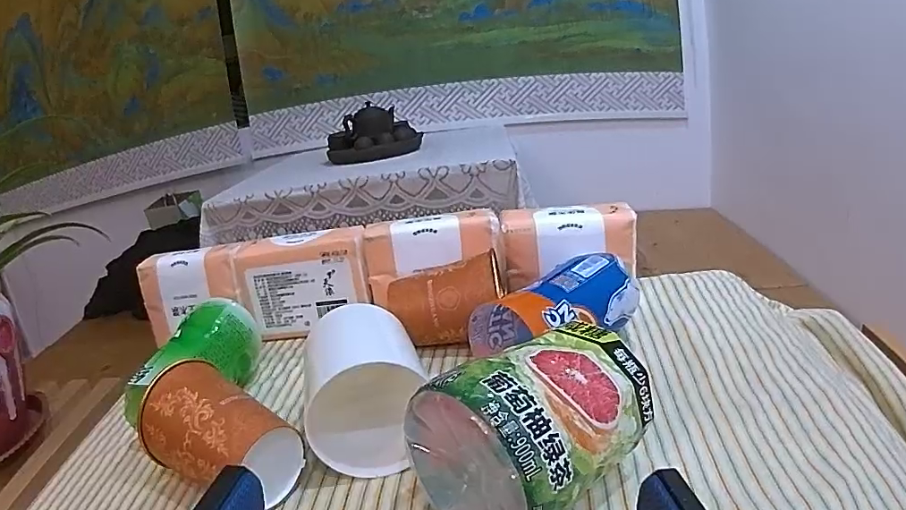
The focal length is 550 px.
Looking at the image, the blue-label bottle near (558, 301) is positioned relative to the grapefruit-label bottle near (531, 433) in this vertical direction: up.
Pushing the blue-label bottle near (558, 301) to the grapefruit-label bottle near (531, 433) moves it, in depth from the camera, closer
